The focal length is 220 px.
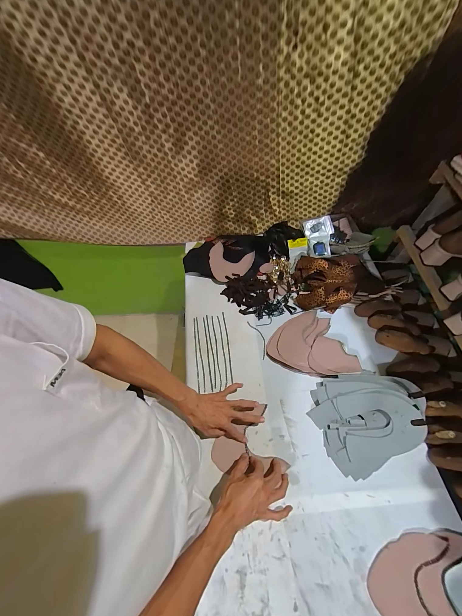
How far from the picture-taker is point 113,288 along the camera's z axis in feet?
4.674

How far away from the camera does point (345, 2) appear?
0.470 meters

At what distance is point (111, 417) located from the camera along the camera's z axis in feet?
0.907

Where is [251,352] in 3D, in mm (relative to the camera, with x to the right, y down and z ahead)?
(63, 133, 677)

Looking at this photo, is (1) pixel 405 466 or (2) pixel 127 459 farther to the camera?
(1) pixel 405 466

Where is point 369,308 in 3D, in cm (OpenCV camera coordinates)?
(42.9, 0.2, 69.5)

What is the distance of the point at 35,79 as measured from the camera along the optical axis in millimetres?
548

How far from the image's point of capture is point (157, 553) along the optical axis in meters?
0.261

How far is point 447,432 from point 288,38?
0.969 metres

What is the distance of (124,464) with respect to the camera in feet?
0.845

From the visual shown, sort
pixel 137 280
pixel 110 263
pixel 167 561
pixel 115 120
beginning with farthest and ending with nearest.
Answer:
pixel 137 280 → pixel 110 263 → pixel 115 120 → pixel 167 561

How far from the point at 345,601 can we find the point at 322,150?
1117mm

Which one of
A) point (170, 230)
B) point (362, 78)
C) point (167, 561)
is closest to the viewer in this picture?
point (167, 561)

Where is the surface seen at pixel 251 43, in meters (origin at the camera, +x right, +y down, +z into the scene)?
(0.047, -0.604, 0.513)

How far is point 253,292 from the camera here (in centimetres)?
78.5

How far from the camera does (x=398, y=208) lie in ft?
2.986

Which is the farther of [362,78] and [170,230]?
[170,230]

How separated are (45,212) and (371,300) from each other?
4.181ft

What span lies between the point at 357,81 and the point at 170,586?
42.94 inches

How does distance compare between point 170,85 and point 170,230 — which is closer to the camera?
point 170,85

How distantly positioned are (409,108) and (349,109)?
16.1 cm

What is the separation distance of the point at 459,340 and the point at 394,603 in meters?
0.553

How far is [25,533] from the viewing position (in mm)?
146
